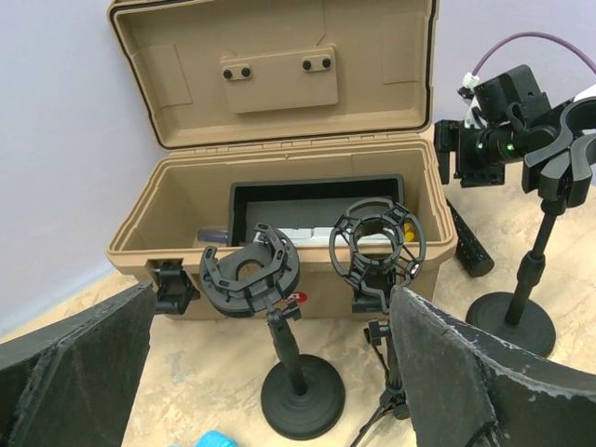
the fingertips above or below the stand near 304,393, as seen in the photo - Above
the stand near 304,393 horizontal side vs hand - Right
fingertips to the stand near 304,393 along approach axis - 0.100 meters
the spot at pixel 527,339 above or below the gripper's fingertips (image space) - Below
